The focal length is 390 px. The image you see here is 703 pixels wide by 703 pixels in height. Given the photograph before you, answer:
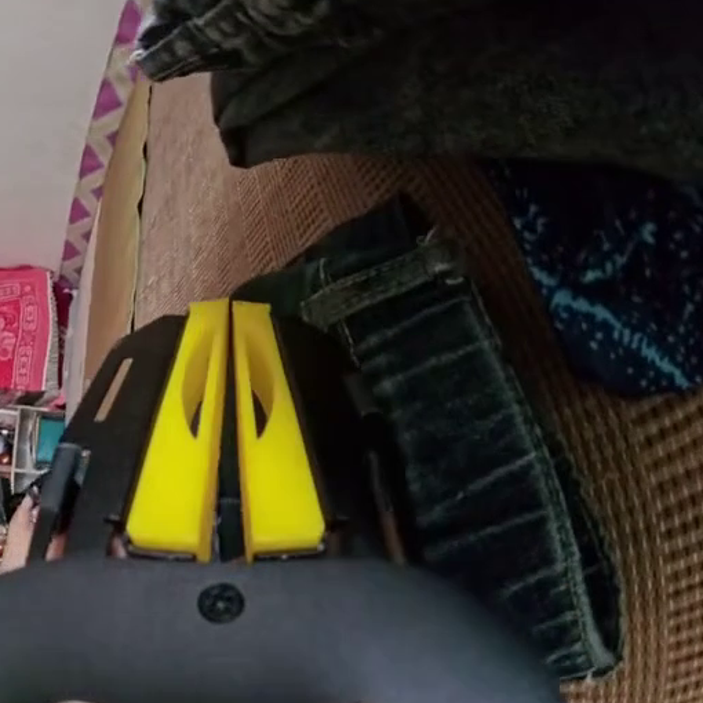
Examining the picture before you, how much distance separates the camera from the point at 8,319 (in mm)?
2605

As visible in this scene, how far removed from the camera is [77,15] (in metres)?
1.219

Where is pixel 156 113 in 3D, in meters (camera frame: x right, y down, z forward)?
(-0.613, -0.796, 1.023)

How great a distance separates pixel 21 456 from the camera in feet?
8.833

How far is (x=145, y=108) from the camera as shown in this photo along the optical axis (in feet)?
3.961

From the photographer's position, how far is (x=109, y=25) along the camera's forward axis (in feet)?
4.466

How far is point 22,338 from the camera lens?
2.656m

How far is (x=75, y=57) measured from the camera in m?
1.425

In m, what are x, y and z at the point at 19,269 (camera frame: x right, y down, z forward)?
(-3.115, -0.726, 2.725)

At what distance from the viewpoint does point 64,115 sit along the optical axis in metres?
1.717

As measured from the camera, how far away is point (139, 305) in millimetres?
799

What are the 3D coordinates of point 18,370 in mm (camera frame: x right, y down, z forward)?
(-2889, 260, 2593)
